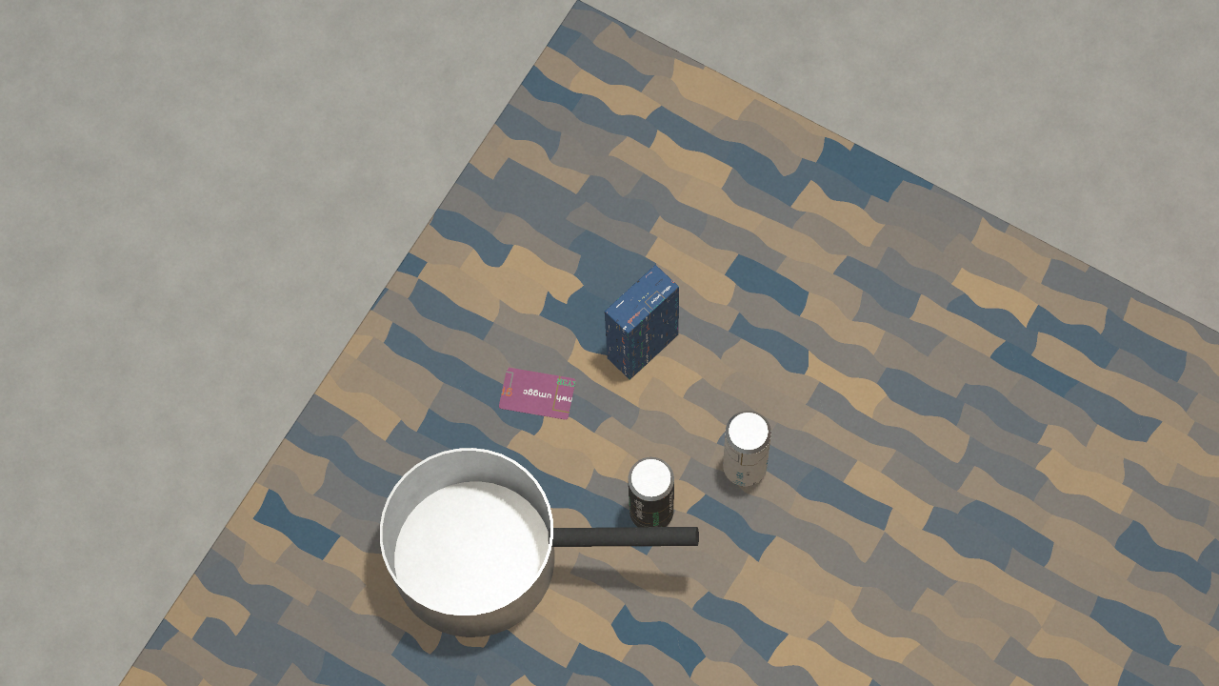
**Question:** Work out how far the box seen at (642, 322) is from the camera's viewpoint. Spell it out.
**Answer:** two hundred ninety-two centimetres

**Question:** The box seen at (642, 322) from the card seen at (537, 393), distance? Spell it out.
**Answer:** twenty centimetres

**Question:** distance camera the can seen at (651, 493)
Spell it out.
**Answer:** two hundred eighty-seven centimetres

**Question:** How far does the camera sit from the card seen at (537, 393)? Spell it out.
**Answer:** three hundred five centimetres

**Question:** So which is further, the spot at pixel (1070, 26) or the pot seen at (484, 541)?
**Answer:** the spot at pixel (1070, 26)

